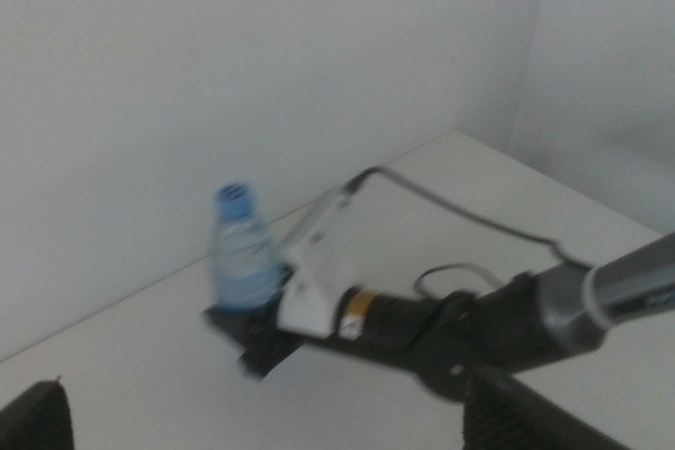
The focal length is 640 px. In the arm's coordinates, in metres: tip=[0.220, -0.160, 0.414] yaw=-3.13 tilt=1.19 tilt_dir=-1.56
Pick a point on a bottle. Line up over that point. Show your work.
Bottle: at (246, 264)
Where the gripper would land: below the image
Error right in the image ≈ -0.011 m
Error up in the image ≈ 0.308 m
Image right, in the arm's axes = (cos(yaw), sin(yaw)) = (cos(-3.13), sin(-3.13)) = (-1.000, -0.012)
Image up, in the arm's axes = (-sin(yaw), cos(yaw)) = (0.012, -1.000)
Move = error right × image right + error up × image up = -0.011 × (-1.000, -0.012) + 0.308 × (0.012, -1.000) = (0.015, -0.308) m
Target = tip + move = (0.220, -0.160) + (0.015, -0.308) = (0.235, -0.468) m
Length of the move = √(0.015² + (-0.308)²) = 0.308 m
Lined up before moving (within 0.02 m)? 0.308 ≥ 0.02, so no
